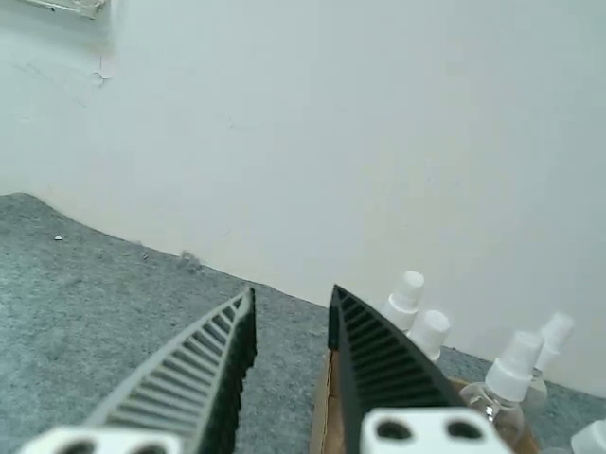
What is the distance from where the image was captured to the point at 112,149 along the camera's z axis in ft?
1.705

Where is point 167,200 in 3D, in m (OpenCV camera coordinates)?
(-0.166, -0.034, 0.528)

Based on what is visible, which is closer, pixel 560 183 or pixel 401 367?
pixel 401 367

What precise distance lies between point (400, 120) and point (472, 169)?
0.092 meters

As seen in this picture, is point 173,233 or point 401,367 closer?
point 401,367

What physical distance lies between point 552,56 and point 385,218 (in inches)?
8.73

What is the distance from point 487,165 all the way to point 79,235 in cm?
48.3

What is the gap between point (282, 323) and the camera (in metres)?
0.469

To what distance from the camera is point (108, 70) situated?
1.605ft

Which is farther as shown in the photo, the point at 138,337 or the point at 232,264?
the point at 232,264

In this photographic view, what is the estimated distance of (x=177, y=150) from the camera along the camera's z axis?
1.655 feet

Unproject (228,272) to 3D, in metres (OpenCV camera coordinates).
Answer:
(-0.092, 0.056, 0.541)

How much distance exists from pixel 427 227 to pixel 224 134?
25.2 centimetres

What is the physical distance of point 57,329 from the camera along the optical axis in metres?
0.373

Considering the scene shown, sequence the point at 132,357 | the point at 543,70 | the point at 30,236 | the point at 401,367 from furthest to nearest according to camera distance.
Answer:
the point at 30,236, the point at 543,70, the point at 132,357, the point at 401,367

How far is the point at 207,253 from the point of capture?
21.22 inches

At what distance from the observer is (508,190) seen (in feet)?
1.480

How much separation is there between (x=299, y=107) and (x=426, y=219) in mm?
187

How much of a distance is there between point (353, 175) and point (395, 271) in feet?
0.410

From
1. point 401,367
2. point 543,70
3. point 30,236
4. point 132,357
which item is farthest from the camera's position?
point 30,236

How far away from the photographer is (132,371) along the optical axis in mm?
352

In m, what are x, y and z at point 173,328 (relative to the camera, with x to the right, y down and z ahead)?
(-0.124, 0.097, 0.414)

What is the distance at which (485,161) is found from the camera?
0.446 metres
